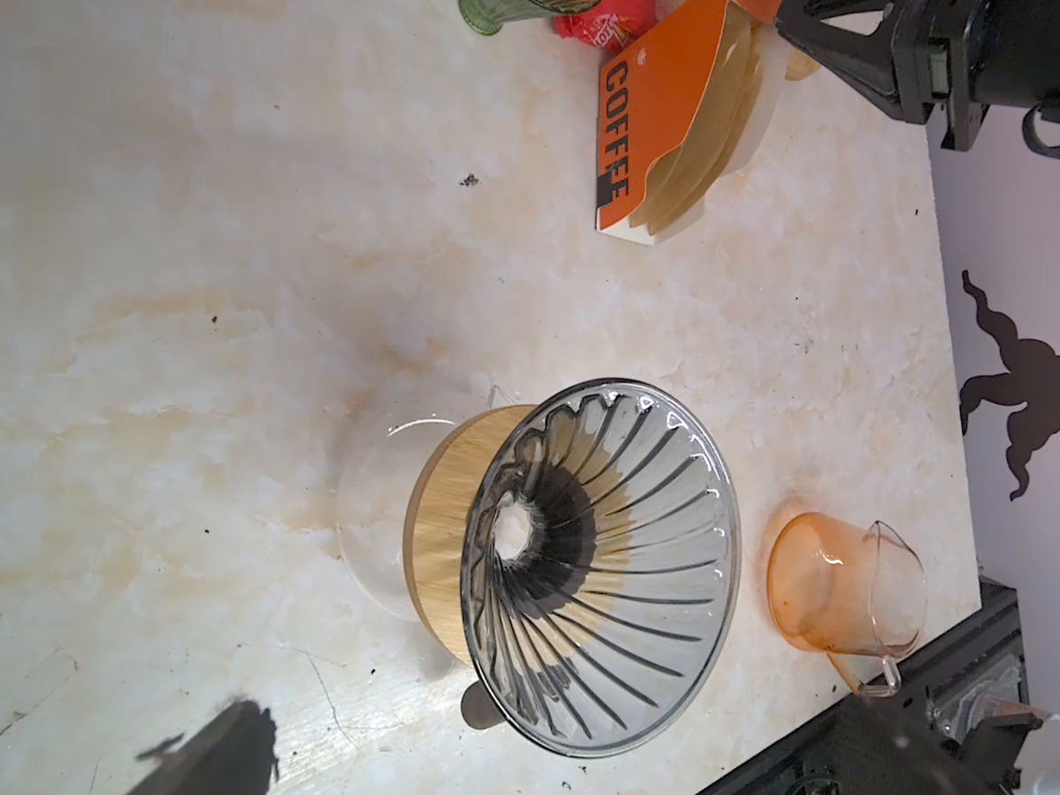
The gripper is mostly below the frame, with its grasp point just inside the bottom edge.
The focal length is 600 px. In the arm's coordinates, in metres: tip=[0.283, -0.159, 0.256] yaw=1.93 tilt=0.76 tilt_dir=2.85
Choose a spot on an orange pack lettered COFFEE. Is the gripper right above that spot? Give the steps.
Orange pack lettered COFFEE: pixel (657, 77)
Where the gripper would land: (299, 559)
Offset right in the image ≈ 0.189 m
Offset up in the image ≈ 0.269 m
Image right, in the arm's axes = (cos(yaw), sin(yaw)) = (cos(1.93), sin(1.93)) = (-0.352, 0.936)
Image up, in the arm's axes = (-sin(yaw), cos(yaw)) = (-0.936, -0.352)
Move = offset right × image right + offset up × image up = 0.189 × (-0.352, 0.936) + 0.269 × (-0.936, -0.352) = (-0.318, 0.082) m
New position = tip + move = (0.283, -0.159) + (-0.318, 0.082) = (-0.035, -0.077) m
Distance to move = √((-0.318)² + 0.082²) = 0.328 m
Lined up (within 0.02 m)? 0.328 ≥ 0.02, so no
